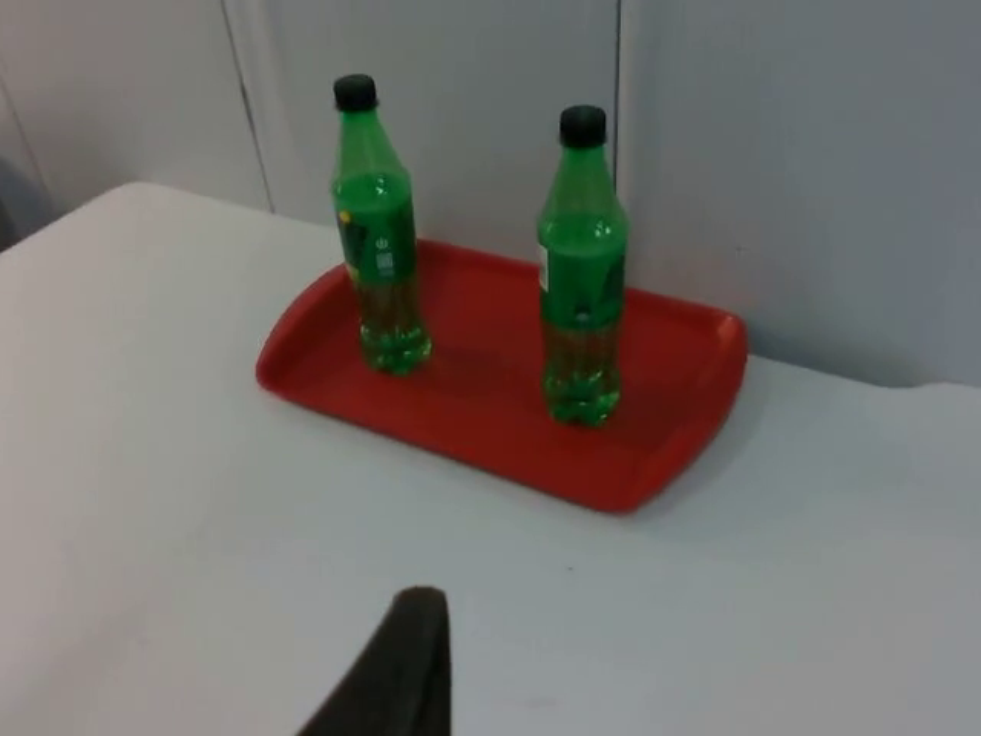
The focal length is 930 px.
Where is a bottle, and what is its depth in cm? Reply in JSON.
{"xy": [370, 187], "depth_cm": 67.4}
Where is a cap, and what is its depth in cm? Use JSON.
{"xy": [584, 121], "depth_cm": 58.7}
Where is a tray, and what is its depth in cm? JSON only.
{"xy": [471, 407], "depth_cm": 73.6}
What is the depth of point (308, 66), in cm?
85.6
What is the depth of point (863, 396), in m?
0.723
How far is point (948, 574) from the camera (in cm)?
58.9
